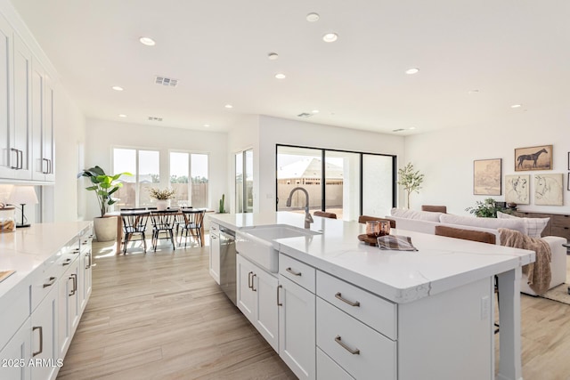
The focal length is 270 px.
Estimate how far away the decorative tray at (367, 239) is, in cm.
172.4
